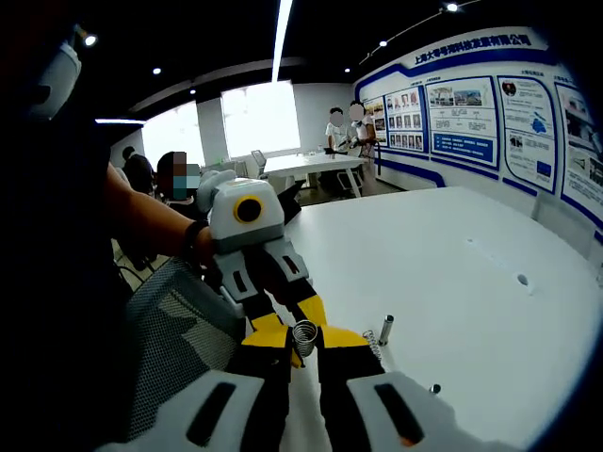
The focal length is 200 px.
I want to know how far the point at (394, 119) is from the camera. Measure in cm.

296.1

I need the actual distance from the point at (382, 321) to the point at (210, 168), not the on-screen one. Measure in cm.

300.1

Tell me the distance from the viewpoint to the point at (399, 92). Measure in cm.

249.5

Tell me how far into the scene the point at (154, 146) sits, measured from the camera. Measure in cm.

355.9

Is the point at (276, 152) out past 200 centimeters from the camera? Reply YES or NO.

YES.

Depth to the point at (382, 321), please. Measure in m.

0.274

